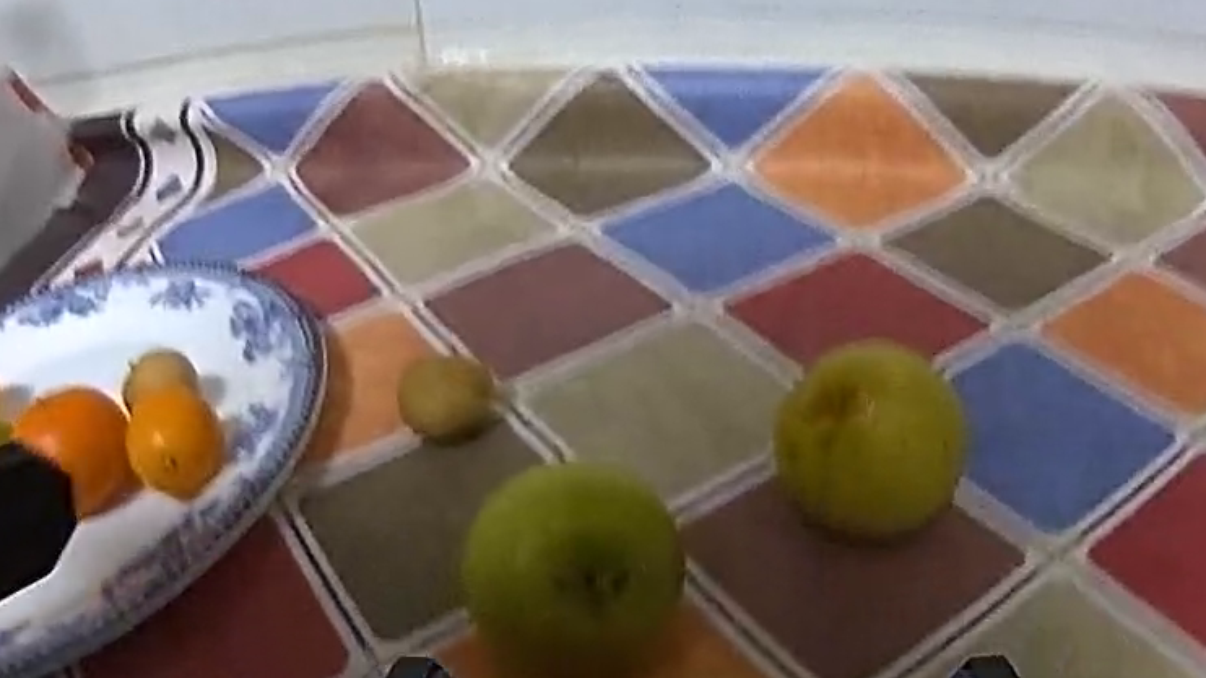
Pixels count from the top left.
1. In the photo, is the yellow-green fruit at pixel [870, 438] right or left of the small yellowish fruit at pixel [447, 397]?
Right.
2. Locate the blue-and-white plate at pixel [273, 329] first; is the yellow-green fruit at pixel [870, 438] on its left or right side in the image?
Right.
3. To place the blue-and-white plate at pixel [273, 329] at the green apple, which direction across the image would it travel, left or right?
Right.
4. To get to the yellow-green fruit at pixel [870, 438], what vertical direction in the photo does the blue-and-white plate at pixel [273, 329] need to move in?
Down.
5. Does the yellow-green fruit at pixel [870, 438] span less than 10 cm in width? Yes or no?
Yes.
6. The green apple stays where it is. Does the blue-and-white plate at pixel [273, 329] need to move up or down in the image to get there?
Down.
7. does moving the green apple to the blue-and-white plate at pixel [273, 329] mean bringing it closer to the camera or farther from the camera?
Farther.
